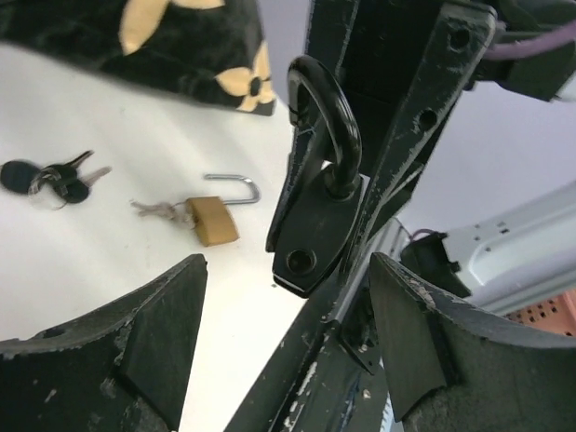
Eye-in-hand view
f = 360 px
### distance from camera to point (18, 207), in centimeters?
28.0 cm.

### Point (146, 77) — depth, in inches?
About 16.9 in.

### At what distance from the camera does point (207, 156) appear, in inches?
Point (207, 156) sits about 18.5 in away.

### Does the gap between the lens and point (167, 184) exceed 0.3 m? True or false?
True.

